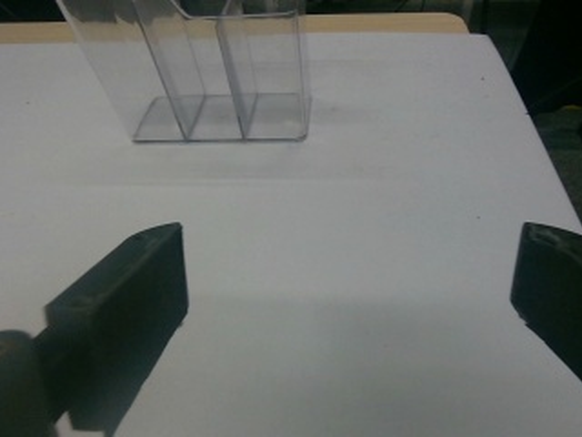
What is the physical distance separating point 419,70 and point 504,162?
0.119m

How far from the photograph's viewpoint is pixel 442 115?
277 millimetres

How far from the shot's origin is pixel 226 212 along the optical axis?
0.238 metres

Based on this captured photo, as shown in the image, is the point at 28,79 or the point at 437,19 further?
the point at 437,19

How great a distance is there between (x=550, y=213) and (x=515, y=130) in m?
0.074

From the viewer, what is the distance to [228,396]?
16.9 centimetres

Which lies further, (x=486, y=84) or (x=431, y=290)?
(x=486, y=84)

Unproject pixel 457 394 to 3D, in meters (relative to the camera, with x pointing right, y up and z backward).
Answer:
(0.069, -0.073, -0.159)

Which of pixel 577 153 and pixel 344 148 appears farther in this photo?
pixel 577 153

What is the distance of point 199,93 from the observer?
10.25 inches

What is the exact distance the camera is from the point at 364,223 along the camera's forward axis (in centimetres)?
22.2

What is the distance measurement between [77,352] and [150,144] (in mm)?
246

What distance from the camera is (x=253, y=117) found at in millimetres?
272

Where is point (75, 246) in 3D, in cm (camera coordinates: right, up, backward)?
(-12.3, -1.6, -23.2)

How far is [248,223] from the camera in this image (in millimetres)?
231

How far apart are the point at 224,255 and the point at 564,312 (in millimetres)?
169

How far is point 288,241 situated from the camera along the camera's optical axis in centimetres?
21.9
